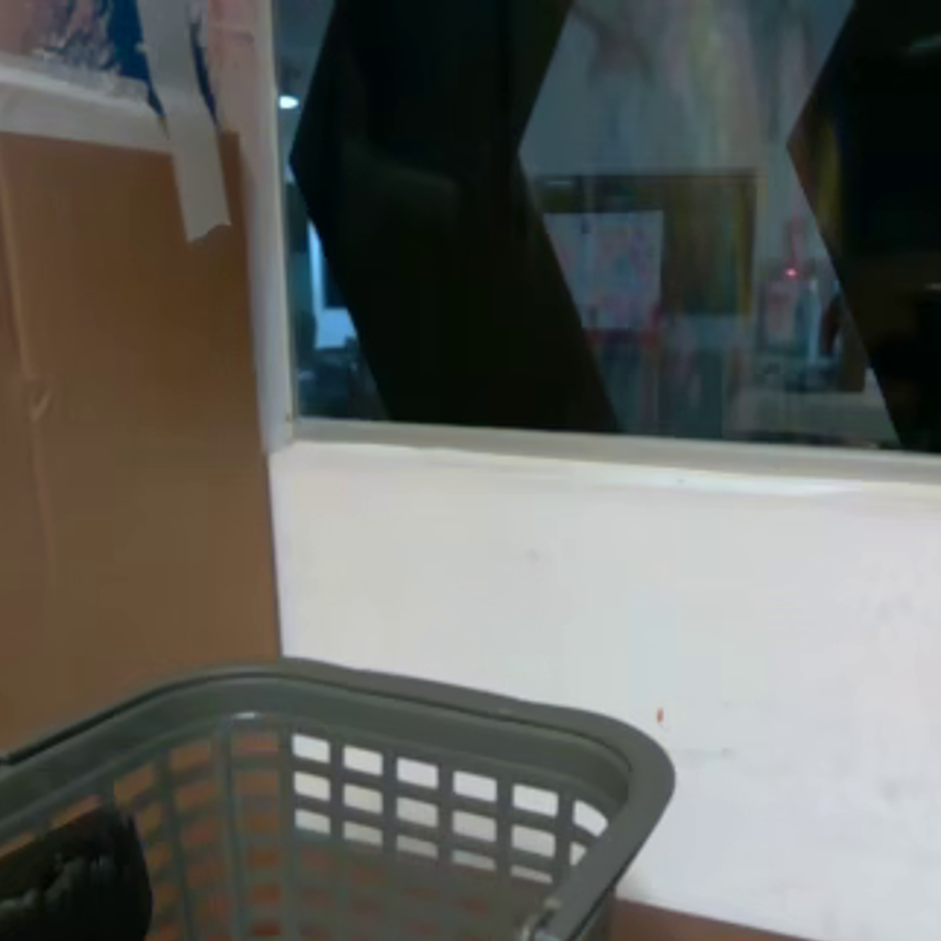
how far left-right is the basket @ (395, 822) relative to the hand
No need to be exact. Centering the tool tip on the basket @ (395, 822) calls for a sideways translation of 10 centimeters to the left.
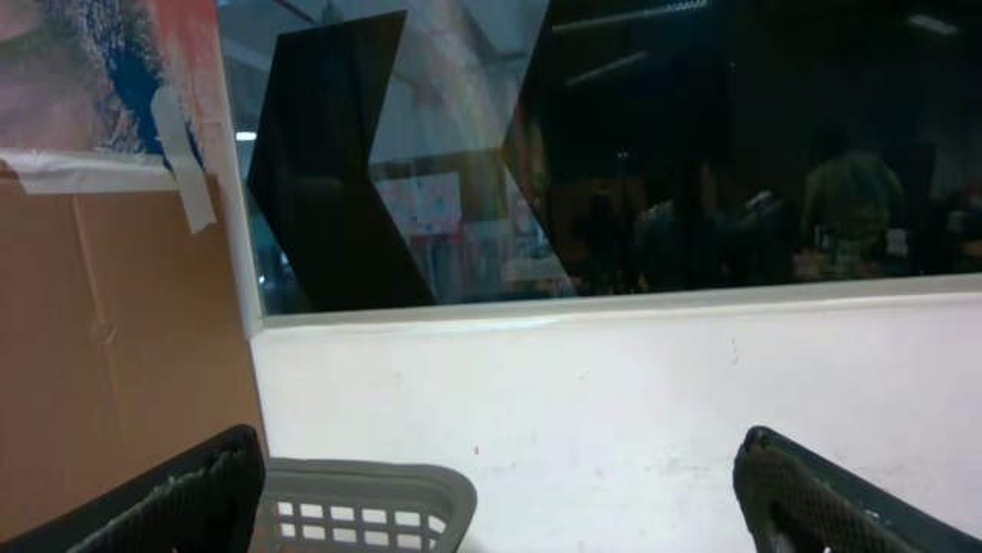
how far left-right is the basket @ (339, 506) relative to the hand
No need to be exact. Centering the tool tip on the basket @ (339, 506) calls for a sideways translation of 15 centimeters to the left.
